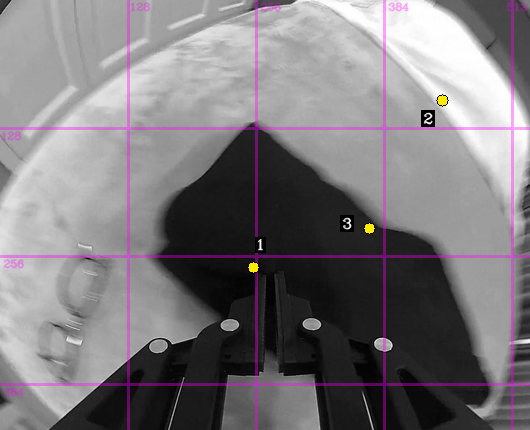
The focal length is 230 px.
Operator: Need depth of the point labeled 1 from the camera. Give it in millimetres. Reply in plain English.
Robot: Depth: 205 mm.
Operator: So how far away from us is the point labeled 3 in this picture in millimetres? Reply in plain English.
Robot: Looks like 271 mm.
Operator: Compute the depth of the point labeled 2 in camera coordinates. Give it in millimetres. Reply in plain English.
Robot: Roughly 611 mm from the viewpoint.
